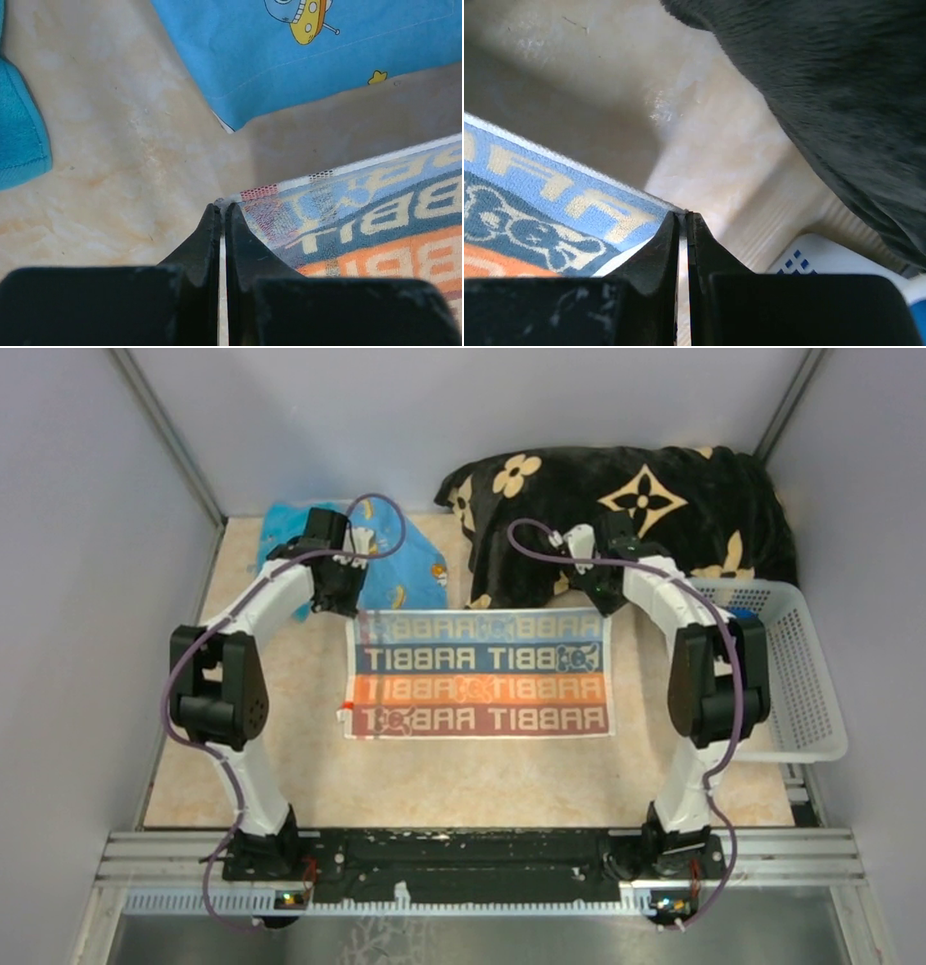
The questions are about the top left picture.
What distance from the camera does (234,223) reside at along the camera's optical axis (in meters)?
0.12

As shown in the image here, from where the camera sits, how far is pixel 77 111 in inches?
7.92

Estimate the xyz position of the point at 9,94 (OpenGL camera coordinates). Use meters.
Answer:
(-0.139, 0.050, -0.191)

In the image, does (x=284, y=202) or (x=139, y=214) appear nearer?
(x=284, y=202)

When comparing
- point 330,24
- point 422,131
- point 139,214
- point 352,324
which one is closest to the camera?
point 352,324

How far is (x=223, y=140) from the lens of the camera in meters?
0.21

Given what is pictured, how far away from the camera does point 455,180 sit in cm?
18.8

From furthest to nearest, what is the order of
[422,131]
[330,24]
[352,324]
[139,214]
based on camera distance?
[139,214]
[422,131]
[330,24]
[352,324]

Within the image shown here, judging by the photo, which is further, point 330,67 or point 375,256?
point 375,256

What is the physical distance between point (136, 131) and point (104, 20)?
0.07m

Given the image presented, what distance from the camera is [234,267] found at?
7.8 centimetres

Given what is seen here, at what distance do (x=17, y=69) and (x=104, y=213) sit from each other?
0.11 meters

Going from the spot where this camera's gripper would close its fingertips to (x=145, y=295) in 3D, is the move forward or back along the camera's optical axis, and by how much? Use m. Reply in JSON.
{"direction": "back", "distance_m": 0.117}

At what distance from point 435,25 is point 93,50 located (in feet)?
0.65

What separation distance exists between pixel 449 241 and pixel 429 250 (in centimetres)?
1.4

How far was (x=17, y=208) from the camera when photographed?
23.1 centimetres

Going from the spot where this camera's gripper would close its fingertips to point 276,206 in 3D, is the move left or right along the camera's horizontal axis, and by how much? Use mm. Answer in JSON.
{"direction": "right", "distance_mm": 30}

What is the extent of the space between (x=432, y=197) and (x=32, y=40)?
263 mm

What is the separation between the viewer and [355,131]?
201 millimetres

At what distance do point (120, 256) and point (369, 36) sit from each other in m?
0.23

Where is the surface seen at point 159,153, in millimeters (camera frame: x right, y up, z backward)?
(-48, 13, -211)

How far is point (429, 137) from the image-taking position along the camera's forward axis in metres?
0.20

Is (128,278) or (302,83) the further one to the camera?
(302,83)

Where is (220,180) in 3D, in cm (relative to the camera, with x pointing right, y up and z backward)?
(-0.7, -0.5, -21.7)

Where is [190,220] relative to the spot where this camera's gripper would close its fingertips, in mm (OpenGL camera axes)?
(-27, -16, -81)

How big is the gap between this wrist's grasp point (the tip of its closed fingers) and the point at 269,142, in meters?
0.07

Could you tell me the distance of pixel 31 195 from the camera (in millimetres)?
226
